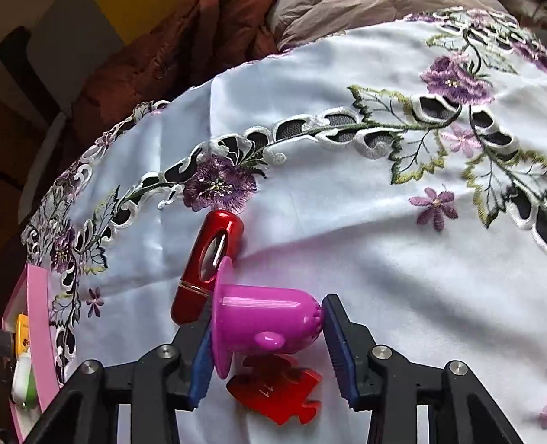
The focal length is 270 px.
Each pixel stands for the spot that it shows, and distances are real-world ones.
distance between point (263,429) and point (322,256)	10.5 centimetres
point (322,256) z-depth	14.5 centimetres
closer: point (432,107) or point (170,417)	Point (170,417)
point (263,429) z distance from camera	11.3 centimetres
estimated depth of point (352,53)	20.4 centimetres
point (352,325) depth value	9.1 centimetres
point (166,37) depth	41.6 centimetres
